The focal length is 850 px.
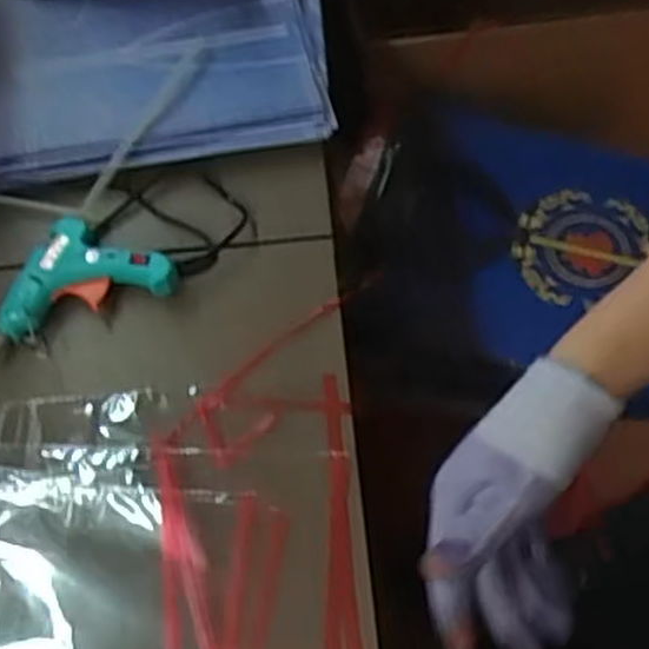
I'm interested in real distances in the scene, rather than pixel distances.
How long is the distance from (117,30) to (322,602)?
538mm

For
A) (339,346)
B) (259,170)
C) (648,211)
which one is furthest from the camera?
(648,211)

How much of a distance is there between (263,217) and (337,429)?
0.643ft

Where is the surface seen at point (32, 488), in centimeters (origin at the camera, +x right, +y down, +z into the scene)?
(-19.4, 10.8, 57.5)

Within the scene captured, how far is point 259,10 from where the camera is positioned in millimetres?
807

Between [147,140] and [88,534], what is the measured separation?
33.9 centimetres

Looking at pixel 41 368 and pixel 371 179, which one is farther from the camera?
pixel 371 179

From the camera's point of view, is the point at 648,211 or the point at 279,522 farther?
the point at 648,211

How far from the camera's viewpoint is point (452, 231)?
885 mm

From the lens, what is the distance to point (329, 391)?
0.60 meters

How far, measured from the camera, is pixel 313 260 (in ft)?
2.18

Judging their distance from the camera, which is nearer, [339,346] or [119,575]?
[119,575]

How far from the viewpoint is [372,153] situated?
967 millimetres

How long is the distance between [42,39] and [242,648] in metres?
0.56

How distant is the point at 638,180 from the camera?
906 mm

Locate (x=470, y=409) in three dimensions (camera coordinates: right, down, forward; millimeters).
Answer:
(146, 84, 849)

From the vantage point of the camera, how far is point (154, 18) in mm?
792

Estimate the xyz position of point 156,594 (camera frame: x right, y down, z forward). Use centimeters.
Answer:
(-10.3, 16.4, 53.1)

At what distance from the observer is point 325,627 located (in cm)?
52.4

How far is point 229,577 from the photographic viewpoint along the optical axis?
532mm

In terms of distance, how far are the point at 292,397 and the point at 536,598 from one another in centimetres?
21.9

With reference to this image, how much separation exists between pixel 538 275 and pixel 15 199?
1.618 ft

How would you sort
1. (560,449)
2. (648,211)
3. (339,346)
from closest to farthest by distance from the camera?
(560,449)
(339,346)
(648,211)
